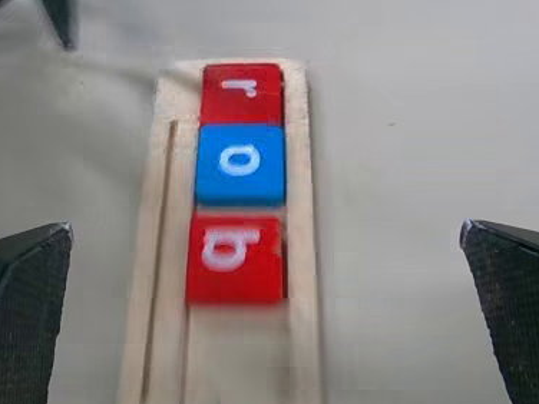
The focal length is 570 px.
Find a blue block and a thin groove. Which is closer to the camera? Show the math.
Blue block: pixel (241, 158), depth ≈ 20.5 cm
Thin groove: pixel (174, 125), depth ≈ 22.8 cm
Comparison: 20.5 < 22.8
Closer: blue block
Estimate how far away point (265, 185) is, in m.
0.198
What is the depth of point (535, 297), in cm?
8.0
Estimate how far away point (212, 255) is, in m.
0.186
